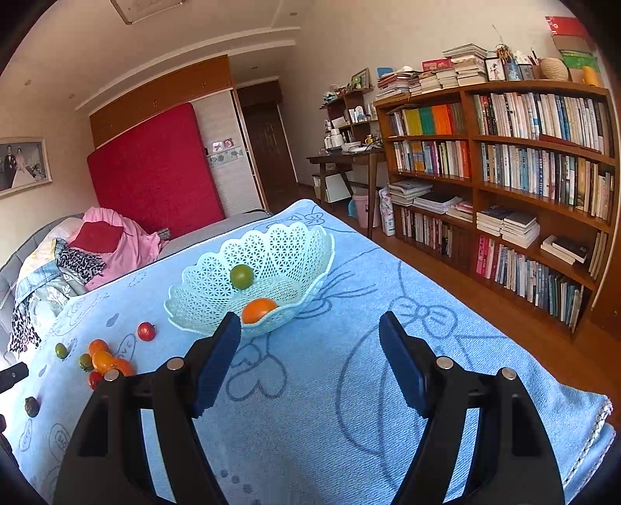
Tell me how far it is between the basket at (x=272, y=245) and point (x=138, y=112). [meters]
3.784 m
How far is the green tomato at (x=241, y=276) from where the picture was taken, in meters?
0.316 m
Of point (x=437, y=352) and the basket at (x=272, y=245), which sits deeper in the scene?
the basket at (x=272, y=245)
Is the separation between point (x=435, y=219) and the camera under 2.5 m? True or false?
true
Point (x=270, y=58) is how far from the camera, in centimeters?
308.9 cm
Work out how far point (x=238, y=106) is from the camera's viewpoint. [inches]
114.5 in
